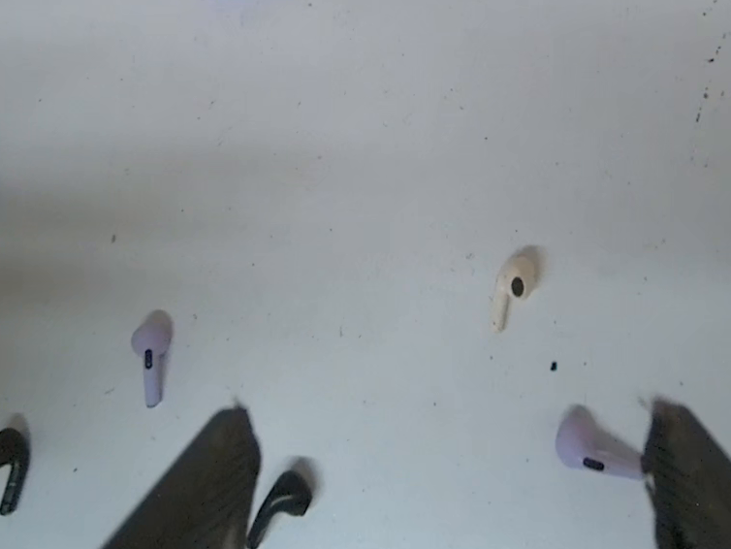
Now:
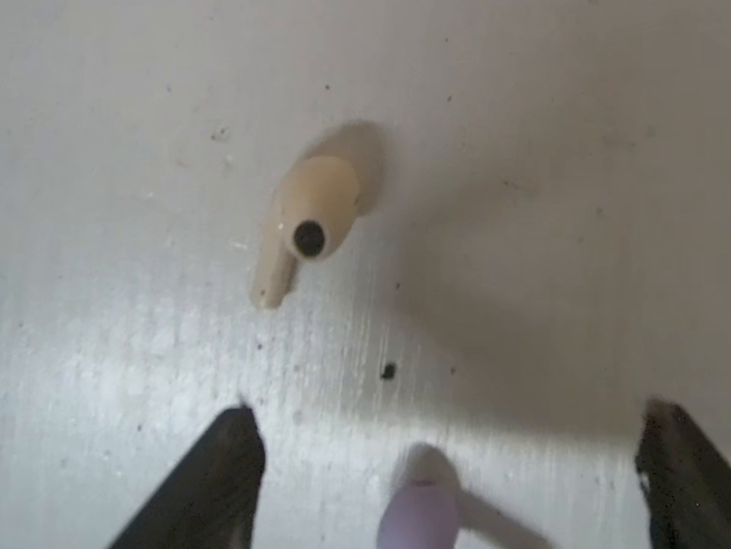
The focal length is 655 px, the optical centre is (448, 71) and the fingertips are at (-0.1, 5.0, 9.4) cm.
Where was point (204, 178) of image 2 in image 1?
[463, 275]
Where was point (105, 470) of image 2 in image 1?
[418, 430]
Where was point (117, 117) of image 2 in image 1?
[425, 250]
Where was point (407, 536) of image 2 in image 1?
[570, 440]
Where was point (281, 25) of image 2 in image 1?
[494, 204]
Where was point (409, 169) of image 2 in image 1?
[556, 264]
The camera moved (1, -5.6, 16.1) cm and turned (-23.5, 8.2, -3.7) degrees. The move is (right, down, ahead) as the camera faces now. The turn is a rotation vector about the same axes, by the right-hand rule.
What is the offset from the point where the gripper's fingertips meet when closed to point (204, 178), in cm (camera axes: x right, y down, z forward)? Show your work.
Match in image 1: (463, 275)
Lens distortion: small, but non-square pixels can throw off triangulation
Depth: about 12.5 cm
Right of the camera = (x - centre x) * depth / focal length = (204 - 448) * 12.5 / 655 = -4.7 cm
Down from the camera = (y - centre y) * depth / focal length = (178 - 71) * 12.5 / 655 = 2.0 cm
Offset = (right, down, depth) - fingertips = (-4.7, 2.0, 12.5) - (-0.1, 5.0, 9.4) = (-4.6, -3.0, 3.1) cm
Between the fingers? no
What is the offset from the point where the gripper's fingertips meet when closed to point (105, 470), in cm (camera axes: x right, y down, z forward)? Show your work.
Match in image 1: (418, 430)
Lens distortion: small
Without the rotation = (418, 430) rotated by (23.5, -8.2, 3.7) degrees = (318, 129)
Disparity in y = 129 - 470 = -341 px
Pixels from centre = 129 - 71 = 58 px
Depth = (focal length * move down - pixels from centre * move ahead) / disparity = (655 * (-5.6) - 58 * 16.1) / (-341) = (-3668 - 933.8) / (-341) = -4601.8 / (-341) = 13.5 cm
Right of the camera: about -7.1 cm
Down from the camera: about 7.7 cm
Offset = (right, down, depth) - fingertips = (-7.1, 7.7, 13.5) - (-0.1, 5.0, 9.4) = (-7.0, 2.7, 4.1) cm
Between the fingers? no
